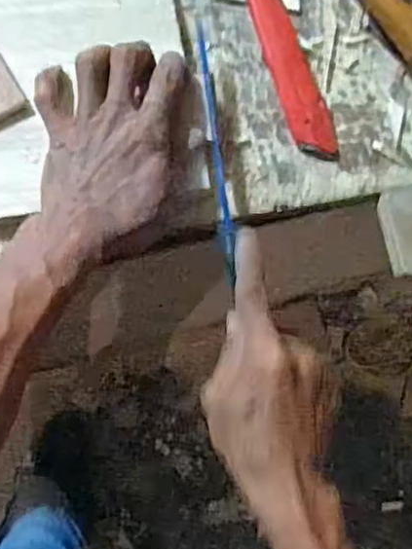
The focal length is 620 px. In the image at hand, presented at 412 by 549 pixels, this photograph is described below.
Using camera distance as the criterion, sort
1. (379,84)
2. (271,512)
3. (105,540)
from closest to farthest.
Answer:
(271,512)
(379,84)
(105,540)

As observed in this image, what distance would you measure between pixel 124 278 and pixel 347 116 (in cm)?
80.6

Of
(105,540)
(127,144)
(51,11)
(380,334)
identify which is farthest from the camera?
(380,334)

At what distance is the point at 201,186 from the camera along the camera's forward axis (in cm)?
43.1

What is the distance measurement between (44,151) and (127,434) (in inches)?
35.79

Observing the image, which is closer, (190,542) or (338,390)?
(190,542)

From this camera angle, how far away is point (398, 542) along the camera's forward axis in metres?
1.27

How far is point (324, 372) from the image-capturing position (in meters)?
1.33

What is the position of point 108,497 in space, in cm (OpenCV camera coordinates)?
(-19.4, 44.6, 119.4)

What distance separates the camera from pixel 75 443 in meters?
1.21

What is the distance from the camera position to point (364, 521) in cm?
125.8

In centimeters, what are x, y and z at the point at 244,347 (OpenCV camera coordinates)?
(2.4, 4.6, 37.9)

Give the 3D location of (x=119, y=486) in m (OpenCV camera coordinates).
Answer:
(-0.174, 0.426, 1.206)

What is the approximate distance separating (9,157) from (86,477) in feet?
3.06

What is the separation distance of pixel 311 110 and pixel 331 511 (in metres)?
0.28

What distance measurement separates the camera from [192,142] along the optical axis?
423 mm

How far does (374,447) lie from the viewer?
1.30 meters

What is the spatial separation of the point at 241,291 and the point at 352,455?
3.341 ft

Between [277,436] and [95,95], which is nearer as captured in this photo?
[277,436]

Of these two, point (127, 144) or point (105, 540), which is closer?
point (127, 144)

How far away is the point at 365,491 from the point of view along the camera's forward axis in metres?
1.28

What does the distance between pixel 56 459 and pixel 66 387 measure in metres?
0.15

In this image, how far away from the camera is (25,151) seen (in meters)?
0.41
